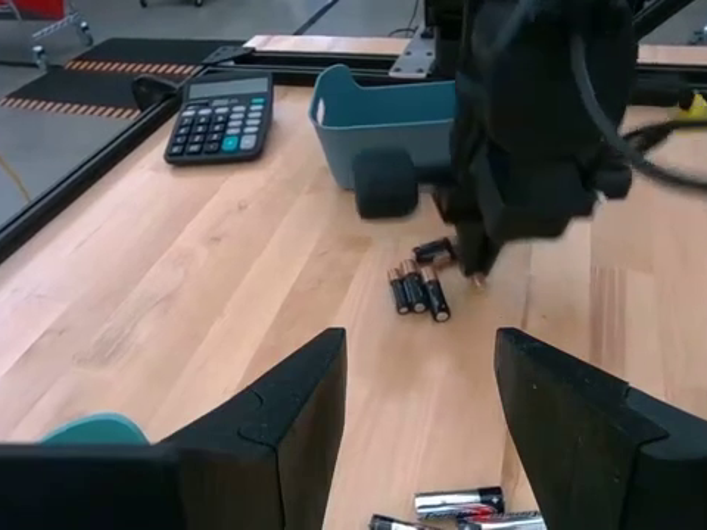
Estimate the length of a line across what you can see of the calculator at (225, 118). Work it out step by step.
Actual size ≈ 12.0 cm
Edges: (177, 118), (271, 118)
Size in the image = 271 − 177 = 94 px
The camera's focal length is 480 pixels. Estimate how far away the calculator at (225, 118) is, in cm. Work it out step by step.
Distance = focal length × actual size / size in the image = 480 × 12.0 / 94 = 61.3 cm
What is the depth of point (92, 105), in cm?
278.9
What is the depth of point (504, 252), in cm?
41.0
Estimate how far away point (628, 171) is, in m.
0.310
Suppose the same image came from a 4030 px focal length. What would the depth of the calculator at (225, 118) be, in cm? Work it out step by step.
Distance = focal length × actual size / size in the image = 4030 × 12.0 / 94 = 514.5 cm
